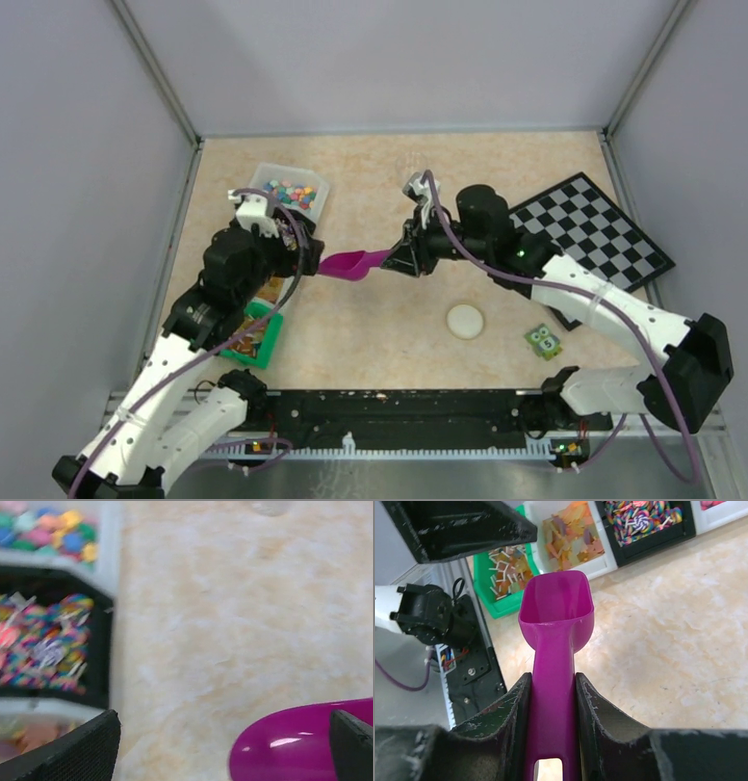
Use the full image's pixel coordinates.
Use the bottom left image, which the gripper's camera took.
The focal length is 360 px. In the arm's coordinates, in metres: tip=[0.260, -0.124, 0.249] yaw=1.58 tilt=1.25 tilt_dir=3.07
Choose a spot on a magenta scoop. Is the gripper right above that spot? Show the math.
Magenta scoop: pixel (296, 759)
Going straight down, the gripper lands at: (169, 773)
Offset right in the picture ≈ 0.052 m
Offset up in the picture ≈ -0.009 m (measured in the arm's xy plane; from this camera angle, the point appears above the landing spot)
Picture right, in the arm's axes = (cos(yaw), sin(yaw)) = (cos(1.58), sin(1.58)) = (-0.009, 1.000)
Picture up, in the arm's axes = (-sin(yaw), cos(yaw)) = (-1.000, -0.009)
Move = offset right · picture right + offset up · picture up = 0.052 · (-0.009, 1.000) + (-0.009) · (-1.000, -0.009) = (0.009, 0.052) m
New position = tip + move = (0.260, -0.124) + (0.009, 0.052) = (0.269, -0.072) m
Length of the move = √(0.009² + 0.052²) = 0.053 m
Lined up (within 0.02 m)? 0.053 ≥ 0.02, so no
